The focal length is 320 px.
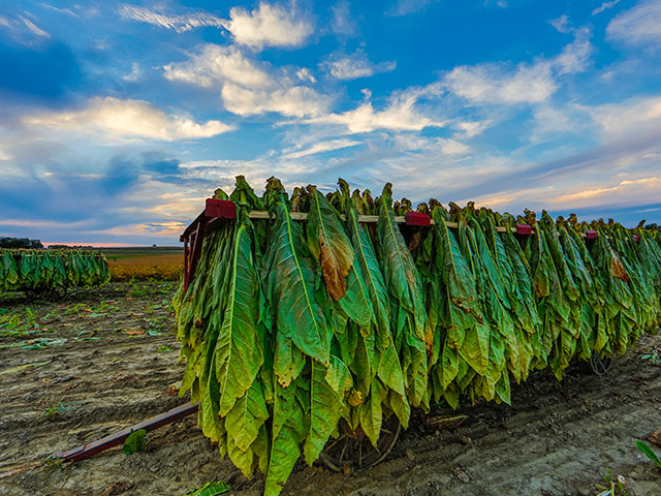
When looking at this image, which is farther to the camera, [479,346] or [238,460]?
[479,346]

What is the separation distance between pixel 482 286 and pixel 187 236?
2988 mm

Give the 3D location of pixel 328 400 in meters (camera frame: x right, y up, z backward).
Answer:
(-0.01, -0.93, -1.96)

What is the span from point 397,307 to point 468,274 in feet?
2.40

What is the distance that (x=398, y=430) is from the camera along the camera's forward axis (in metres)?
2.62

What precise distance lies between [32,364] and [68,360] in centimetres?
47

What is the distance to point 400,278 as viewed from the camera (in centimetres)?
228

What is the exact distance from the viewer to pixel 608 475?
2407 millimetres

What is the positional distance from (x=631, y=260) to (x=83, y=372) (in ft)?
26.8

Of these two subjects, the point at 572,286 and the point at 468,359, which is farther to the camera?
the point at 572,286

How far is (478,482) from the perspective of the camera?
2430 millimetres

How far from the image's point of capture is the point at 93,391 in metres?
4.37

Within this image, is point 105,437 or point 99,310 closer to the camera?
point 105,437

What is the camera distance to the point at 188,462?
2.83m

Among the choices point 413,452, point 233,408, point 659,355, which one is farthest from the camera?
point 659,355

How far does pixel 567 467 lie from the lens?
2555 mm

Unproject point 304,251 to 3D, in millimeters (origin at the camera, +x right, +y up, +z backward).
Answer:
(-172, -26, -2136)

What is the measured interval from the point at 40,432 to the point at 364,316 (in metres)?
3.85

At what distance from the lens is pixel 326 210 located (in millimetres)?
2254

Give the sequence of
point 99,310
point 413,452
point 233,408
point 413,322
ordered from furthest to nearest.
point 99,310
point 413,452
point 413,322
point 233,408

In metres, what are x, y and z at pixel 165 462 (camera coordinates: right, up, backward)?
(-1.43, -1.88, -2.85)

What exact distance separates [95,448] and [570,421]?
4.60m

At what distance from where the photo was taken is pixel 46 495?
253cm
